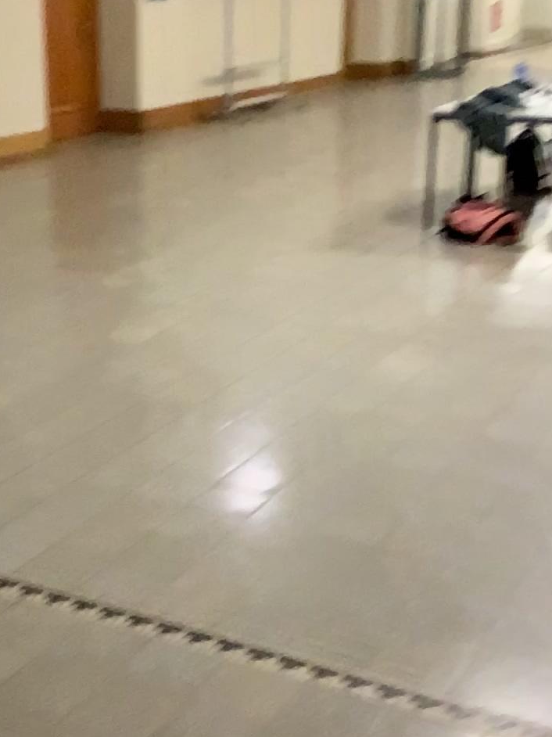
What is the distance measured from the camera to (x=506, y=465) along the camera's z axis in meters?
4.23

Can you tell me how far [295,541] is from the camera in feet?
11.8

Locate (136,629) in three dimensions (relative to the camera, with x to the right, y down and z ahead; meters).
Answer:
(-0.35, 0.65, 3.09)

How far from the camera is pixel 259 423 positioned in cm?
451

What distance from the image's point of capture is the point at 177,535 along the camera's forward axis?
361 centimetres

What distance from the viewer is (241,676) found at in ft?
9.53

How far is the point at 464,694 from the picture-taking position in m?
2.88

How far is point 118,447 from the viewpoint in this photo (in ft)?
14.0

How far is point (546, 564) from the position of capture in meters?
3.52

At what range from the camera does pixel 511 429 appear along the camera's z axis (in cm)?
454
